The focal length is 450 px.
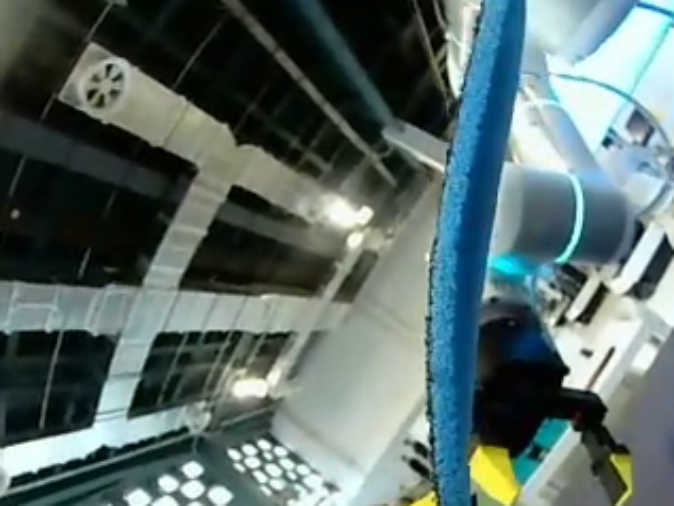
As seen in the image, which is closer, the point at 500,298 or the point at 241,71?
the point at 500,298

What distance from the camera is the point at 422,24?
702.8 cm

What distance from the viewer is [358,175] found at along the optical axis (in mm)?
8400

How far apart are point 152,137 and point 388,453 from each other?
624.6cm

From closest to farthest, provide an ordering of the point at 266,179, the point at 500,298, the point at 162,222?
1. the point at 500,298
2. the point at 162,222
3. the point at 266,179

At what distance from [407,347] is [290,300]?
2331mm

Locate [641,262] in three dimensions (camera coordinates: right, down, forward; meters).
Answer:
(2.549, 0.009, 3.195)

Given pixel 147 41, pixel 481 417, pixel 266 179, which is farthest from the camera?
pixel 266 179

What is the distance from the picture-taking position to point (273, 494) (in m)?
7.79

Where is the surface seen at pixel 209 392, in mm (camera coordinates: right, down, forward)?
(-2681, 2647, 8554)

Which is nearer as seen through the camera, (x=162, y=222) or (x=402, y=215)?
(x=162, y=222)

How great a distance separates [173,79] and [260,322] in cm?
455.7

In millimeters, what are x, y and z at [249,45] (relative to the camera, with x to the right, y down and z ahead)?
(-1333, -2817, 5654)

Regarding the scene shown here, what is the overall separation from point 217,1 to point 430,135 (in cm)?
479.2

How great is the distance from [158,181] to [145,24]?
2149 millimetres

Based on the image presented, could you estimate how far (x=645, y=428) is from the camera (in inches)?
23.96

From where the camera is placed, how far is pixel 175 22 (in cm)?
481.1

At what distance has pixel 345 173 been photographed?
816.5cm

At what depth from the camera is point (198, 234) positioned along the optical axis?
641.8cm

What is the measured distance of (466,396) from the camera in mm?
72

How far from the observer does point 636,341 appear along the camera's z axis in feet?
3.91

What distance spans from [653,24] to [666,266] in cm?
253.4

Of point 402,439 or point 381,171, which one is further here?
point 381,171
